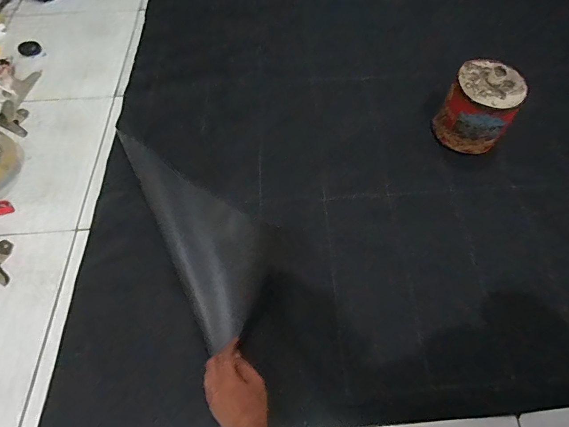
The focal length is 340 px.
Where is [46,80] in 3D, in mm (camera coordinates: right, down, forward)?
(-645, -362, 980)

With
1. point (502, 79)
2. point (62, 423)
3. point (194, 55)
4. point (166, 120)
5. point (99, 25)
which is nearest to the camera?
point (62, 423)

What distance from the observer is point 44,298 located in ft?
2.28

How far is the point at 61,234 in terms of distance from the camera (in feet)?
2.46

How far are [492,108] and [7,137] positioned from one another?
3.497ft

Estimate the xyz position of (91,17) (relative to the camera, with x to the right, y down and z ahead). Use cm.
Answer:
(-59.1, -60.5, 109.9)

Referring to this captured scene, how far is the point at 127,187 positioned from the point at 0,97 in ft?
1.64

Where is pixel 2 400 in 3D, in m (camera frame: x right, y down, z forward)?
(-0.465, 0.311, 0.603)

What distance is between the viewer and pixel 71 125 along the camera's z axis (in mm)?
872

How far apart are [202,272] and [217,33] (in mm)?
775

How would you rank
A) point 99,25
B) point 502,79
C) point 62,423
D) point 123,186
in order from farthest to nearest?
point 99,25 → point 123,186 → point 502,79 → point 62,423

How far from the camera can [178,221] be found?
709mm

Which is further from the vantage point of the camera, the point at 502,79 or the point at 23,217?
the point at 23,217

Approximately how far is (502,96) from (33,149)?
3.420ft

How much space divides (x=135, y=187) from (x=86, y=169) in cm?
15.1

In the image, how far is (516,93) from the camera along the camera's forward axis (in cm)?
64.4

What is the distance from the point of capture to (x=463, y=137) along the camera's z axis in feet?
2.40

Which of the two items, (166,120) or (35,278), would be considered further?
(166,120)

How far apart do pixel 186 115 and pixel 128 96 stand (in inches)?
6.66

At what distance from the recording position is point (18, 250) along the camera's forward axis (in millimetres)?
730

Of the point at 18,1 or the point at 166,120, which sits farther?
the point at 18,1

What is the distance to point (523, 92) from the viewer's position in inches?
25.12

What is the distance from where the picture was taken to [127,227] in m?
0.71
